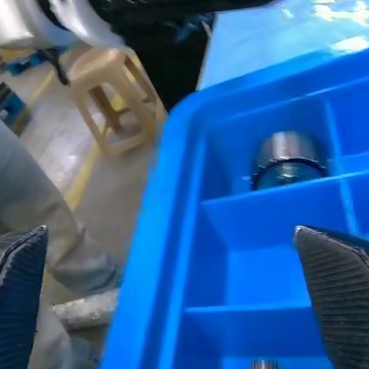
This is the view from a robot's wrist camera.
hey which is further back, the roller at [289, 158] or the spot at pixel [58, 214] The spot at pixel [58, 214].
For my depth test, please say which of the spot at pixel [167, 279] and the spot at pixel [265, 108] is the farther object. The spot at pixel [265, 108].
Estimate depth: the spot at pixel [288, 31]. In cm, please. 33.9 cm.
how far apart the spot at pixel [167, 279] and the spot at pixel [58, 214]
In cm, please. 76.9 cm.
